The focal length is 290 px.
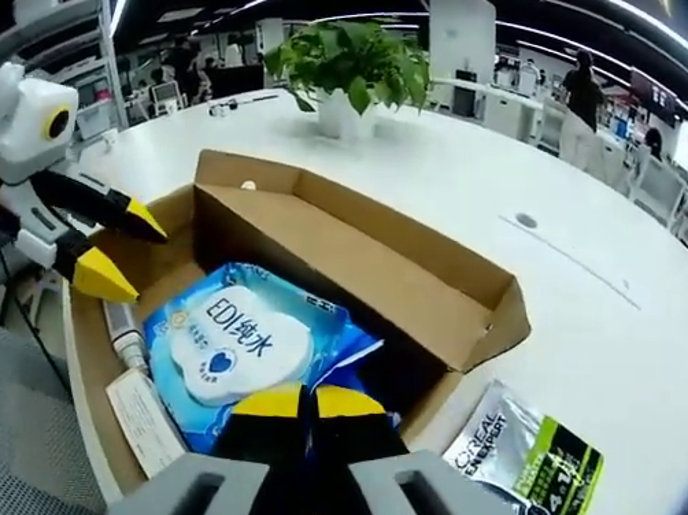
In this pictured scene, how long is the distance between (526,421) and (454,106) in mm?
4987

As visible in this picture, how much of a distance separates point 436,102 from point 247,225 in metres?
4.852

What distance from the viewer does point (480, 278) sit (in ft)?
0.830

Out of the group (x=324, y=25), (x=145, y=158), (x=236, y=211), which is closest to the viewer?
(x=236, y=211)

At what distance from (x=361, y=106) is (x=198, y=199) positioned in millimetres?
377

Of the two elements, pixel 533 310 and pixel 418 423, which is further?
pixel 533 310

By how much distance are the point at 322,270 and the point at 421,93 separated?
56.7cm

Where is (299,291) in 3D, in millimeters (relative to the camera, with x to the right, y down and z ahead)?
(-26, 20, 170)

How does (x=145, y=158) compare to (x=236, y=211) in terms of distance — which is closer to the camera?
(x=236, y=211)

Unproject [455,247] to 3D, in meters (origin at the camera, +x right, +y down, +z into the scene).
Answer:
(0.109, -0.010, 0.266)

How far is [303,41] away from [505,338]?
677 mm

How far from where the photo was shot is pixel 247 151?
0.597 metres

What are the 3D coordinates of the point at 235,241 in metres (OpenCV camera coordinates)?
(-0.094, -0.014, 0.237)

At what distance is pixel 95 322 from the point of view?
0.553ft

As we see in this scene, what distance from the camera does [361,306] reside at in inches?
6.15

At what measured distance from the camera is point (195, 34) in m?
4.127

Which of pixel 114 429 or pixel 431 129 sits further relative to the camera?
pixel 431 129

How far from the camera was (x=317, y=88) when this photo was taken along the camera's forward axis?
0.559 m

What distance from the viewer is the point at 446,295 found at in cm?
23.1

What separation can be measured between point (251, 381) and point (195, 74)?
623.2 cm

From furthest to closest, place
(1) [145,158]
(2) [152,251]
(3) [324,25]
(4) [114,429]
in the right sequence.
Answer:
(1) [145,158]
(3) [324,25]
(2) [152,251]
(4) [114,429]

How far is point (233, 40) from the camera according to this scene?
4.529 m

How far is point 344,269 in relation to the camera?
19.2cm
